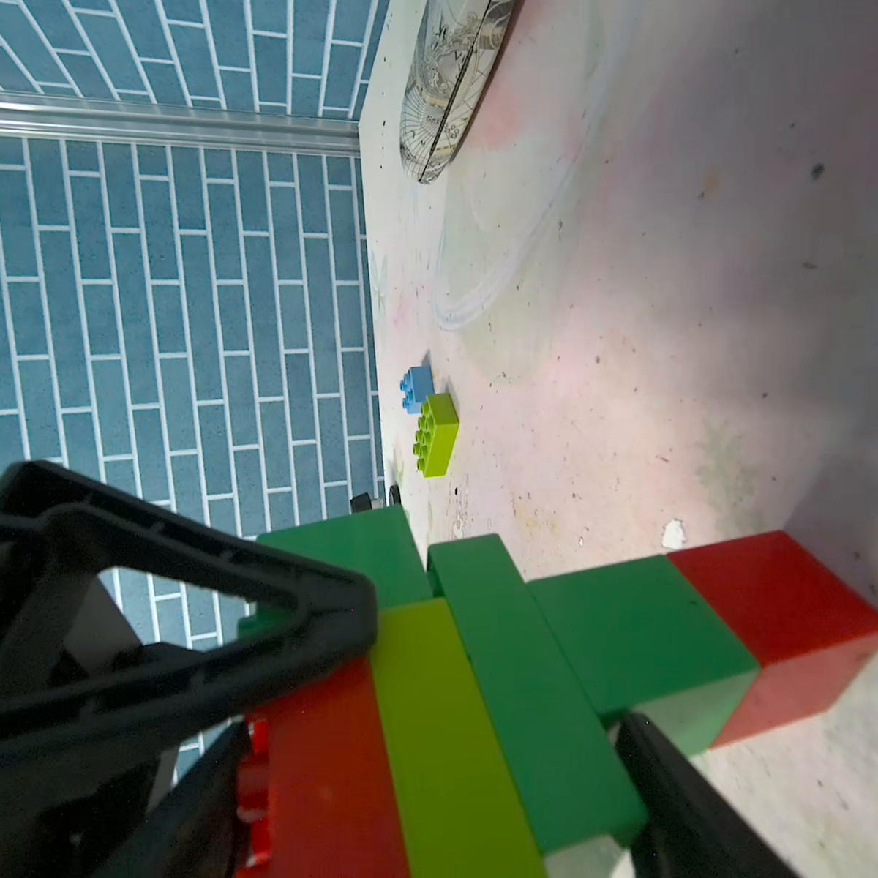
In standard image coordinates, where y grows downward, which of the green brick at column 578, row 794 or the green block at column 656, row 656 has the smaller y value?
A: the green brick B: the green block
B
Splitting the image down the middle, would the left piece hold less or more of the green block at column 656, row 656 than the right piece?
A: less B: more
A
